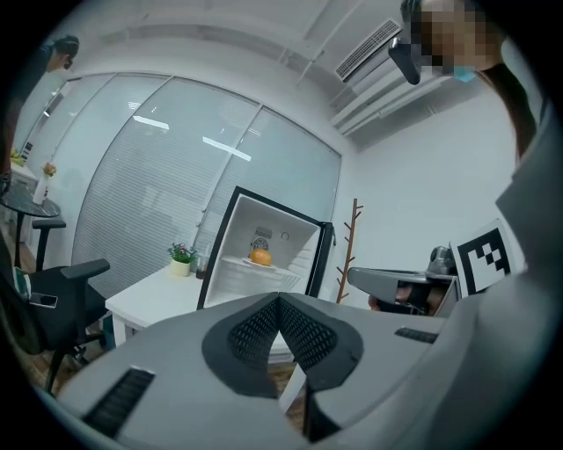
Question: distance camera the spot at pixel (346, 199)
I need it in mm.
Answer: Looks like 1359 mm.

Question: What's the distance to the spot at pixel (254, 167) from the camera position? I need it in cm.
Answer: It's 99.8 cm away.

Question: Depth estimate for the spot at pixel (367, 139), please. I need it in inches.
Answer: Maybe 57.5 in.

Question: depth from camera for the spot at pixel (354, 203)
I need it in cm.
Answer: Close to 112.3 cm.

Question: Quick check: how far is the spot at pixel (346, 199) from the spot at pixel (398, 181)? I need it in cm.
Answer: roughly 55.8 cm

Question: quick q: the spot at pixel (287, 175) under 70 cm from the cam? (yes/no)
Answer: no

